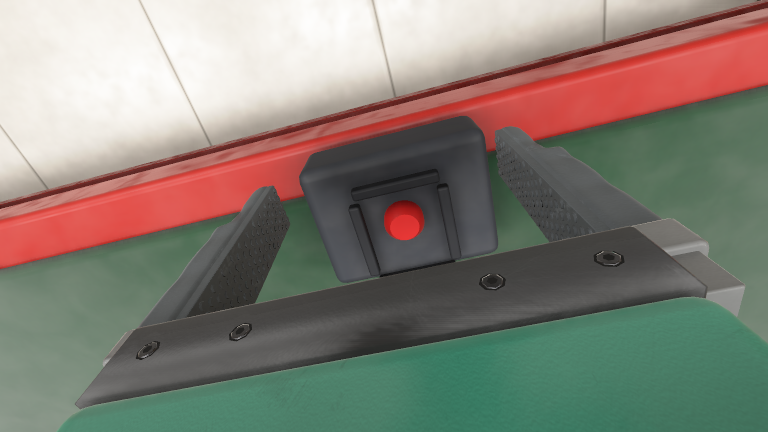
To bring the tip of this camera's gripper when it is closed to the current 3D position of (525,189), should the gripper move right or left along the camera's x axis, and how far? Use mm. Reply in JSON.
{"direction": "right", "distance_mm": 54}

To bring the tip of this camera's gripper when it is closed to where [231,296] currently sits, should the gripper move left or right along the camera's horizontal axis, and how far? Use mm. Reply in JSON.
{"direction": "left", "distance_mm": 54}

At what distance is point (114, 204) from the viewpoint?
1.060 ft

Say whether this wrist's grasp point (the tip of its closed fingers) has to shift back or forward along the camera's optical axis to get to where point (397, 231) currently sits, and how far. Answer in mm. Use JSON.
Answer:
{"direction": "forward", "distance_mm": 66}

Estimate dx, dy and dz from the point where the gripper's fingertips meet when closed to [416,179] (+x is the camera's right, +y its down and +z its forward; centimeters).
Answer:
(2.0, -0.6, 5.5)

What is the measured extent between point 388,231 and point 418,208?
2.6 centimetres

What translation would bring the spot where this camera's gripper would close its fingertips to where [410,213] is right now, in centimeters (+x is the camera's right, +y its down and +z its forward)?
(1.7, 1.6, 6.1)

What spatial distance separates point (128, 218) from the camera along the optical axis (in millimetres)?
330

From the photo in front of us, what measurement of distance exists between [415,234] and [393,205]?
25 millimetres

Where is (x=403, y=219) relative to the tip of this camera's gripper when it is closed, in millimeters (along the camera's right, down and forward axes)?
(12, 20, 62)

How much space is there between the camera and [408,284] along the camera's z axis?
0.073 meters

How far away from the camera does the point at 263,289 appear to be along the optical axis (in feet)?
1.167

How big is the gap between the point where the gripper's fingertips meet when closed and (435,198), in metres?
0.078

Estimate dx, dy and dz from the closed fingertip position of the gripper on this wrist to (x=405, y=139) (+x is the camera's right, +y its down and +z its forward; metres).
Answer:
(0.014, -0.035, 0.068)

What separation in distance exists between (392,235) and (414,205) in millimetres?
26

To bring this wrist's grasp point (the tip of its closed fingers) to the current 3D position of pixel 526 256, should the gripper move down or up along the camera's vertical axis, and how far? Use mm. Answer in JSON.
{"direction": "down", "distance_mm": 26}

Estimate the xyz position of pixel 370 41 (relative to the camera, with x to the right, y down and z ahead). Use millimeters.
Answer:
(-38, -486, 1021)

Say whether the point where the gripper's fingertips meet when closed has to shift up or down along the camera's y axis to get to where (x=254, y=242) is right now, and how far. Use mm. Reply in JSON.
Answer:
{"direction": "down", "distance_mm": 29}

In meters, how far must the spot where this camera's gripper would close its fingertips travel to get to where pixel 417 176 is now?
0.059

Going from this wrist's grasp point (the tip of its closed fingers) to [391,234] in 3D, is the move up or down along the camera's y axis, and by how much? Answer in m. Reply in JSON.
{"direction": "down", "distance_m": 0.031}
